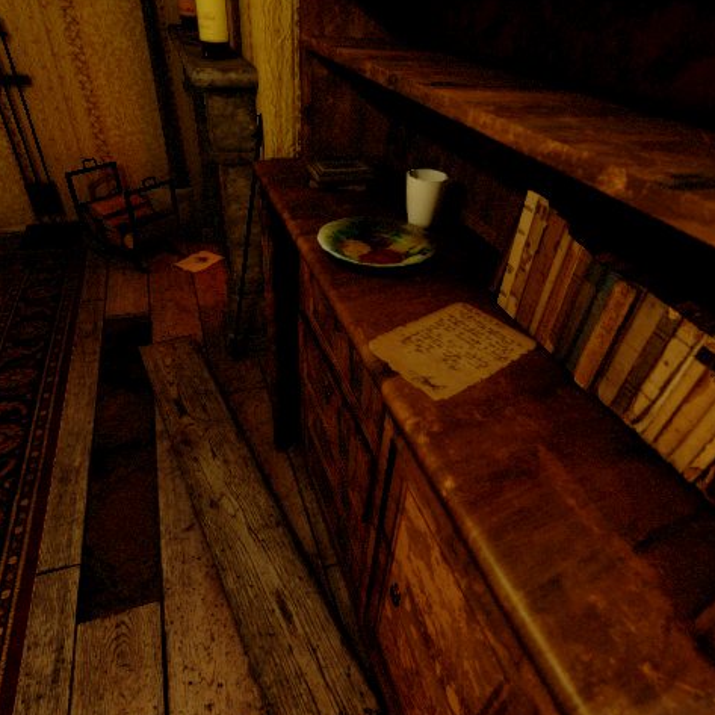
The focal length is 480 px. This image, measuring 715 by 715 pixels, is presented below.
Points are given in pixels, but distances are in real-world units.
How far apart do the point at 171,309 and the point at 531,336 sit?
2.24 meters

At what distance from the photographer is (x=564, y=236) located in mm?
860

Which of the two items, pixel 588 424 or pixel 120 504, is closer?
pixel 588 424

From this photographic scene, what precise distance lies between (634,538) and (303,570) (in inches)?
44.0

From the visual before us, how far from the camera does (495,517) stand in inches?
24.7

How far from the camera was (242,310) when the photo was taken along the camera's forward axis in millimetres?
2348

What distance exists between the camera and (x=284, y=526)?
1.62m

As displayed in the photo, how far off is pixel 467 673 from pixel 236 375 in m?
1.76

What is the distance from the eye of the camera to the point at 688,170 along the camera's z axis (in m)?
0.54

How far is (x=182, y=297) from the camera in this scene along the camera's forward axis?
2.83m

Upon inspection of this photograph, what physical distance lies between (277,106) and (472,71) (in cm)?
86

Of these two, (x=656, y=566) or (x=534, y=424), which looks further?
(x=534, y=424)

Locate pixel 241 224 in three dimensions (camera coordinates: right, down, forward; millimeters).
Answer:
(-507, -578, 2131)

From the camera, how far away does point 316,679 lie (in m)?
1.26

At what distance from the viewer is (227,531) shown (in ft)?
5.22

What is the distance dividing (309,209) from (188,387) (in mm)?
1084

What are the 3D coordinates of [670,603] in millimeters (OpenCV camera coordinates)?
(361, 285, 550)

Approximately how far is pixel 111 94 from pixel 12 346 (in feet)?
5.71

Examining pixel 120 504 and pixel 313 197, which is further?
pixel 120 504

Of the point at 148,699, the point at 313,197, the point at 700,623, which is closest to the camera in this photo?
the point at 700,623

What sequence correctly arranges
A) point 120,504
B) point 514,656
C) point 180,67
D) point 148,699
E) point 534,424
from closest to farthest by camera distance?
point 514,656
point 534,424
point 148,699
point 120,504
point 180,67

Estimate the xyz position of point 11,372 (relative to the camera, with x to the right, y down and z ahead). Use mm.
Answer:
(-1570, 71, 2198)

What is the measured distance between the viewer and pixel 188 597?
1453mm
